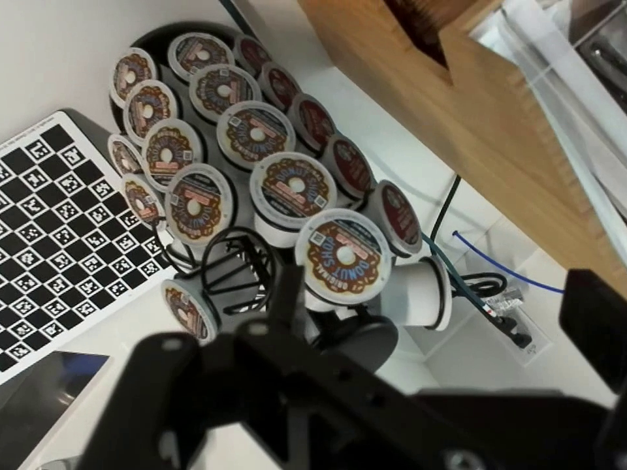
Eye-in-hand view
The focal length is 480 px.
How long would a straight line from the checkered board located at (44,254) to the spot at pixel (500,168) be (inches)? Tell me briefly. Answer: It's about 17.3 inches.
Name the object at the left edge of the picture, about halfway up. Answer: A black-and-white checkered marker board
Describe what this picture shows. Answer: A rack full of single-serve coffee pods stands on a white surface beside a black-and-white patterned board and a wooden organizer, with dark gripper parts in the foreground.
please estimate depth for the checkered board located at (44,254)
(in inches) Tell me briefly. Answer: The depth is 19.6 inches.
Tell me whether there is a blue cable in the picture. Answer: Yes, there is a thin blue cable on the right side.
